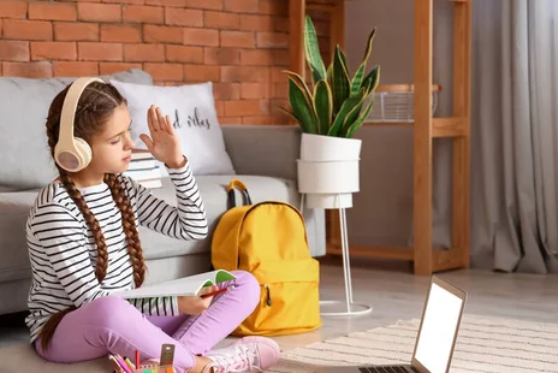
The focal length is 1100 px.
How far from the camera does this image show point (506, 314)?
351 centimetres

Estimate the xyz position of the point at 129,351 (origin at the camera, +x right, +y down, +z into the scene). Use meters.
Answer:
(-0.34, 0.37, 2.45)

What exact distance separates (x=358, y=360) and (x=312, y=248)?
101 centimetres

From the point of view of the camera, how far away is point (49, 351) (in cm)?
256

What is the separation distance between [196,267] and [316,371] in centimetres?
85

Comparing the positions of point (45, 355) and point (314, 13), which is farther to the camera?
point (314, 13)

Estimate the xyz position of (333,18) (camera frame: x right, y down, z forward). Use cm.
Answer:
(25, -77, 509)

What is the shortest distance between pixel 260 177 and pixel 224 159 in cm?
26

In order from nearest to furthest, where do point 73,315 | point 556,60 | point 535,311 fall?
point 73,315 → point 535,311 → point 556,60

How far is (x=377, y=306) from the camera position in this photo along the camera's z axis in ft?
12.1

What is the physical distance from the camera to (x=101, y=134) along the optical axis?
8.33 feet

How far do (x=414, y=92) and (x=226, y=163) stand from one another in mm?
888

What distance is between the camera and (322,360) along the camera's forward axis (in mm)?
2814

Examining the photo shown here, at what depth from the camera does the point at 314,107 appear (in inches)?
145

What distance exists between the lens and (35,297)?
258 centimetres

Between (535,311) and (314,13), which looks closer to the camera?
(535,311)

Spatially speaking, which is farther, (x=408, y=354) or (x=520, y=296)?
(x=520, y=296)

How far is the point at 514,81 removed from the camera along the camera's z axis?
4408 millimetres

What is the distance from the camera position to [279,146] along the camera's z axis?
3876 millimetres

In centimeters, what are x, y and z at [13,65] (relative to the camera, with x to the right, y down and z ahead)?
(-93, -42, 382)

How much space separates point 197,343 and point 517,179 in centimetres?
216

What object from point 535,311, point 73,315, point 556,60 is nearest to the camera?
point 73,315

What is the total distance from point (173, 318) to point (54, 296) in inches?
12.4
